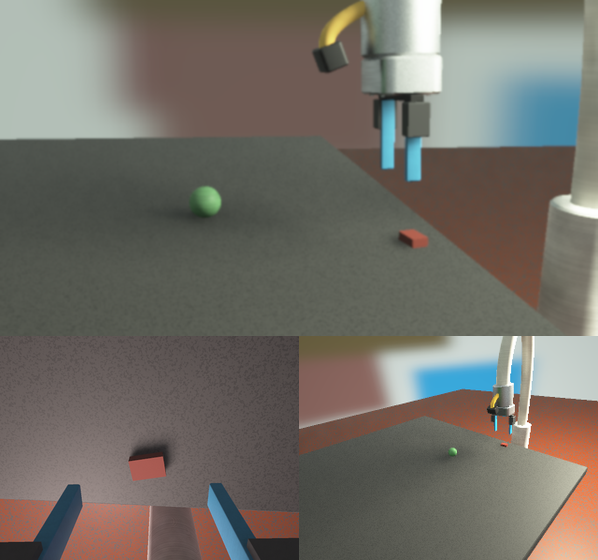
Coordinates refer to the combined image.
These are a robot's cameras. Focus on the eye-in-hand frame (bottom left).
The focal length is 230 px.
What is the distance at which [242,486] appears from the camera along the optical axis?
195mm

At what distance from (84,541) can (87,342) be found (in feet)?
4.010

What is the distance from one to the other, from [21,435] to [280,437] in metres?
0.202

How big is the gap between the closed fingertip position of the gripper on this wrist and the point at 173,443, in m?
0.073

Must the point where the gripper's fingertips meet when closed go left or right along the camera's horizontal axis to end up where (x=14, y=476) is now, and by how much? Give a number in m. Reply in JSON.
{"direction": "left", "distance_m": 0.113}

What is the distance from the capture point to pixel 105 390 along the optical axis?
0.168 m

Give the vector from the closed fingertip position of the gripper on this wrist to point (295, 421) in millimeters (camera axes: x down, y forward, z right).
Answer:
(-43, 55, 110)

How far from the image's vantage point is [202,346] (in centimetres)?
15.5

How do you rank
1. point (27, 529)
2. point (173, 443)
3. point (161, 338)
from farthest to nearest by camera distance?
point (27, 529) > point (173, 443) > point (161, 338)

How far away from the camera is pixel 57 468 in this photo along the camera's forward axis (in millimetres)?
194

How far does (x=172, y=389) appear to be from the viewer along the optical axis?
0.166m

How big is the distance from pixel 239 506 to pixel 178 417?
3.85 inches

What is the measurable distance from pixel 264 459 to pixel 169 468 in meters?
0.076

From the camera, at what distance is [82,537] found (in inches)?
46.96

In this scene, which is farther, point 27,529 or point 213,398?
point 27,529

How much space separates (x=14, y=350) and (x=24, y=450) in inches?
2.99

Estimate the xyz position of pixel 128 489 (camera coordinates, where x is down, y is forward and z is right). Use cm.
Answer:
(3.6, 20.0, -1.8)

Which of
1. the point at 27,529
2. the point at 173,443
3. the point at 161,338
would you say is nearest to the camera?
the point at 161,338

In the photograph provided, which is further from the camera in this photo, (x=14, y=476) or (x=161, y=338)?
(x=14, y=476)

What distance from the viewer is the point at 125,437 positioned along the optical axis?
0.181 metres

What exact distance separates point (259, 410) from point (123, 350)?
106mm

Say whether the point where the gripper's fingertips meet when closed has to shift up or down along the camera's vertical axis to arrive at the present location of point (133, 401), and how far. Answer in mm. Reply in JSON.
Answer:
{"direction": "up", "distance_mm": 57}

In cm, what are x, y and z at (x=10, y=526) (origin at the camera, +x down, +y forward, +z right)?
(39.7, 118.0, -70.8)

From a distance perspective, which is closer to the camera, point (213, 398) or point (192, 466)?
point (213, 398)

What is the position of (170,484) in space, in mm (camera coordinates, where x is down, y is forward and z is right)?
(31, 197, 18)

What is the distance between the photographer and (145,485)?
198 mm

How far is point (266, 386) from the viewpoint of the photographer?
0.537 feet
